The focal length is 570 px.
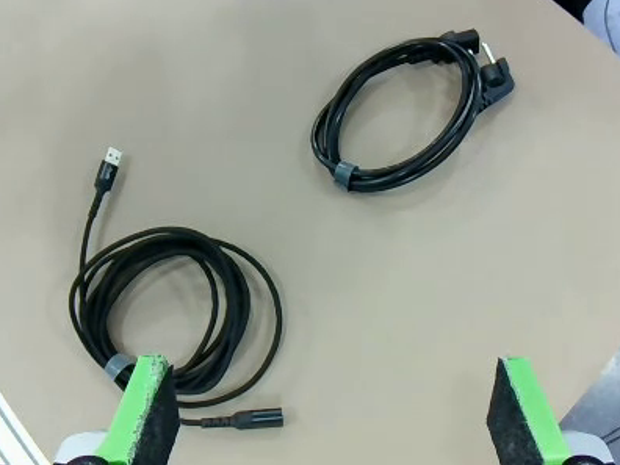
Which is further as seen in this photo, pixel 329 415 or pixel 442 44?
pixel 442 44

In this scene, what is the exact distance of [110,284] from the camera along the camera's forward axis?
1.287ft

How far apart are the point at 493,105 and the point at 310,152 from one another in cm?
16.0

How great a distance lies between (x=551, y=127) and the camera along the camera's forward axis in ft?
1.46

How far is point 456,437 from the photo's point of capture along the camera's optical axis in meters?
0.37

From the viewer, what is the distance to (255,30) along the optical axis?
478 millimetres

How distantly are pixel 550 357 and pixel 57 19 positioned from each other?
0.53m

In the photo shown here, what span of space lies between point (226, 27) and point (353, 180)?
19.1 centimetres

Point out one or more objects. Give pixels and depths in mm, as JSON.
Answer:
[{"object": "smaller coil", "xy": [343, 171], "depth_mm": 410}, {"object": "larger coil", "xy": [119, 360], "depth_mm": 374}]

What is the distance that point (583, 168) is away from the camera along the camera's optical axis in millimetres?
432

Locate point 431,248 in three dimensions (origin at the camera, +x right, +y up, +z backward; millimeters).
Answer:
(90, -12, -413)

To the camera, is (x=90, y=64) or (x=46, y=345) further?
(x=90, y=64)

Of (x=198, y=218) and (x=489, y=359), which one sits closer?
(x=489, y=359)

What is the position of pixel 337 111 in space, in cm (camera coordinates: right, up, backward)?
(2.1, 9.4, -43.6)

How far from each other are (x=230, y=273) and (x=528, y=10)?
14.45 inches

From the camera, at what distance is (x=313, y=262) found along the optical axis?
412mm

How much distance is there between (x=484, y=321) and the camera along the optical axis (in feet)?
1.30

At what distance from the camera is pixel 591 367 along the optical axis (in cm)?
38.1
